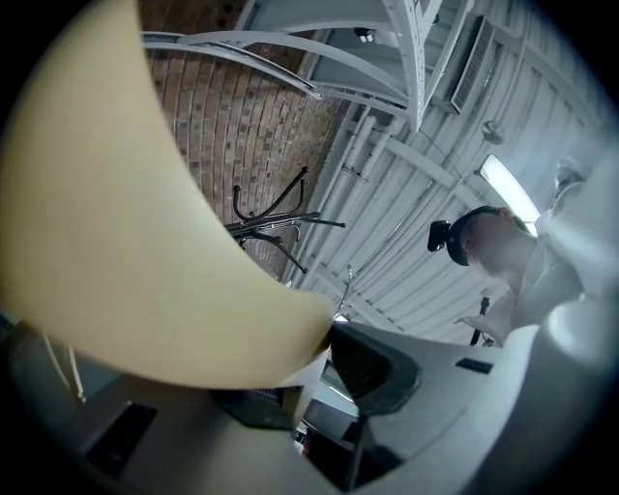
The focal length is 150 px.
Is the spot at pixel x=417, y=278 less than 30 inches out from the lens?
no
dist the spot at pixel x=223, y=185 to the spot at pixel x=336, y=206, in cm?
Around 106.9 centimeters.
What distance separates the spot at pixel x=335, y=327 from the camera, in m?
About 0.092 meters from the camera.
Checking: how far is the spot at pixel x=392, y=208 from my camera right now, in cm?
About 145.8 centimeters.
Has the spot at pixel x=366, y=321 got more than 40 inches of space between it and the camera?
yes
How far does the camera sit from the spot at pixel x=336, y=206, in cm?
The depth is 146.9 centimeters.
